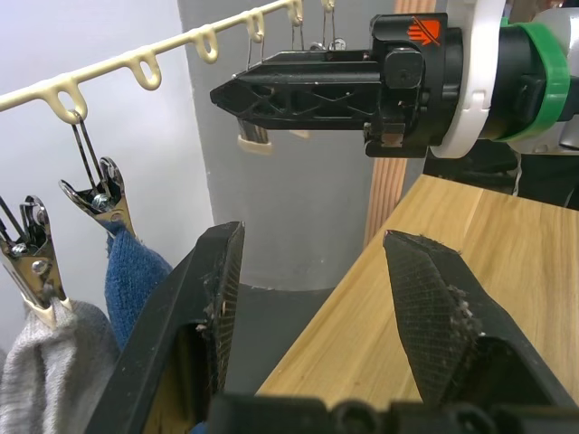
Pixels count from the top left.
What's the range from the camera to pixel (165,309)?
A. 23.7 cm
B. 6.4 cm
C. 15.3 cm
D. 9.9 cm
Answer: B
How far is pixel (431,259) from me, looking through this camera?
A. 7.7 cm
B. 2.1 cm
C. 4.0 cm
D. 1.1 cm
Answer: A
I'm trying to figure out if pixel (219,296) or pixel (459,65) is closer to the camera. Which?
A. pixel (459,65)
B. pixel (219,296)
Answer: B
